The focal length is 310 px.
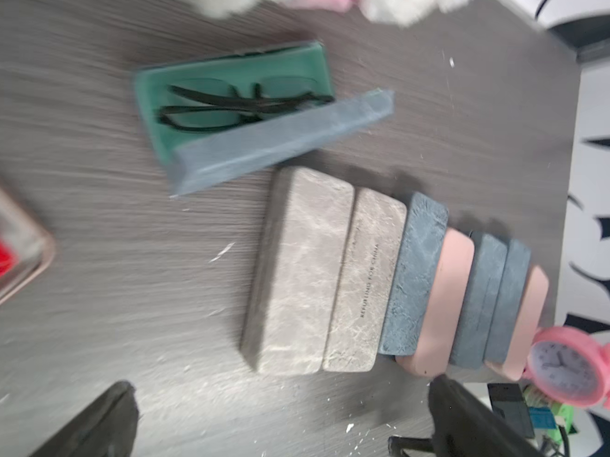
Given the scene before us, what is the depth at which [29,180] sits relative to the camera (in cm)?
17.4

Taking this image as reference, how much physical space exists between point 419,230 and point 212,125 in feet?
0.755

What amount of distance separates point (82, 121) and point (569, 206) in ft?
2.697

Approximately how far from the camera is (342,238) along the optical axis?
275mm

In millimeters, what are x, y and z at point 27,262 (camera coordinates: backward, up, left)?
(-175, -20, 170)

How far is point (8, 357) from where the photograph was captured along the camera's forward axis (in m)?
0.175

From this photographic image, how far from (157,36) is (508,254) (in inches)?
18.63

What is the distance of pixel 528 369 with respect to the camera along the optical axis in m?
0.571

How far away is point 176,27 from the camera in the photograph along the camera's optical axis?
0.216 m

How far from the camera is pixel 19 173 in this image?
171 millimetres

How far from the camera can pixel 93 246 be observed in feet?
0.642

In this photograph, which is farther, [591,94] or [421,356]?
[591,94]

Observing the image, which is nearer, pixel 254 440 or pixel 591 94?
pixel 254 440

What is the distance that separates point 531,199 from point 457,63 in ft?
0.894

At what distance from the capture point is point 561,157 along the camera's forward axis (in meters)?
0.606

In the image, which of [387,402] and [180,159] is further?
[387,402]

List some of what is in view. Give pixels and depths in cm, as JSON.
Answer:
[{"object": "pink alarm clock", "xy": [567, 373], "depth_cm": 53.1}]

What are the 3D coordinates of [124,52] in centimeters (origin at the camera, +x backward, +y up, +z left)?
(-19.7, 11.1, 12.2)
